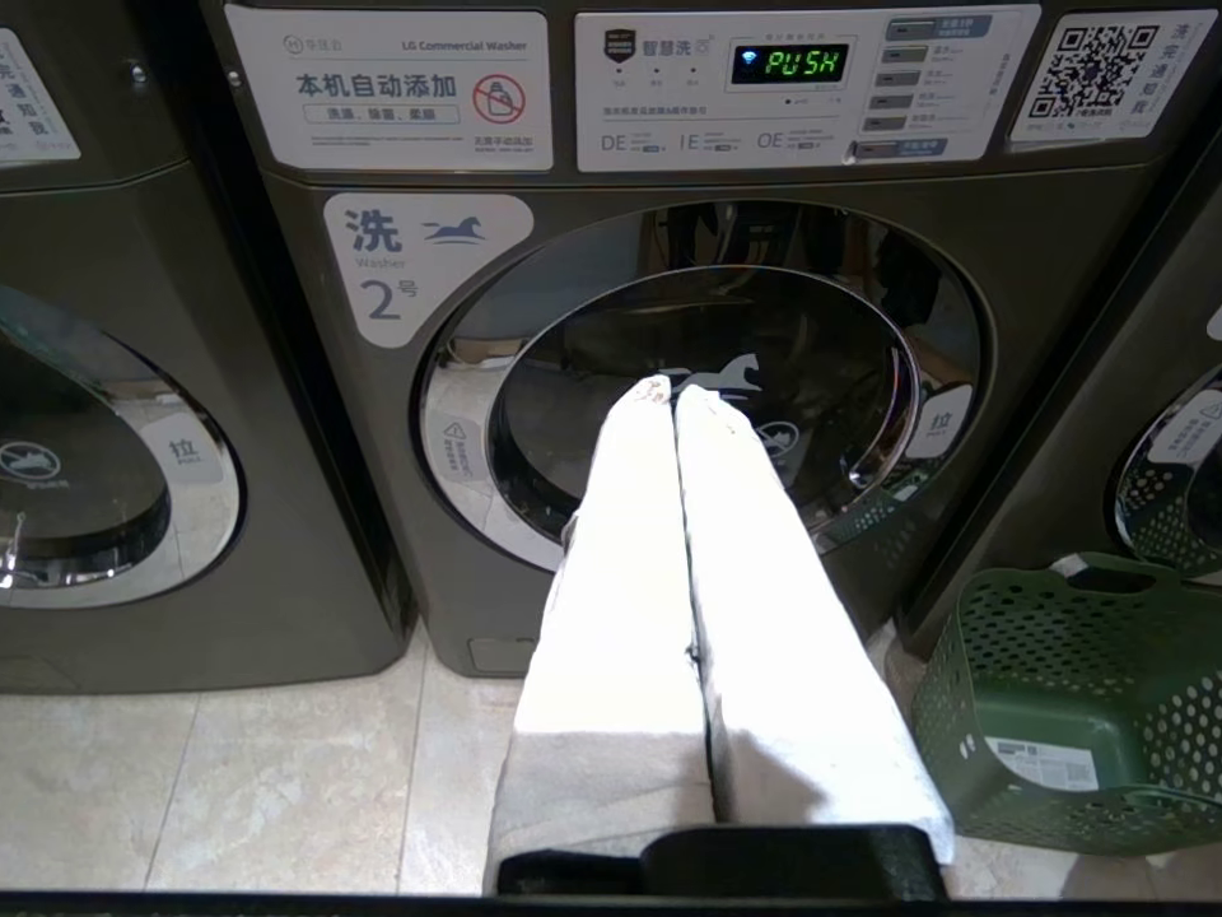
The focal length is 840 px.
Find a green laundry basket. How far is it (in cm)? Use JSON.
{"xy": [1116, 713], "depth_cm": 119.9}
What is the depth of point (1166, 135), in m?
0.586
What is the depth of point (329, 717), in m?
1.236
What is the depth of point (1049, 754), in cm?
119.9
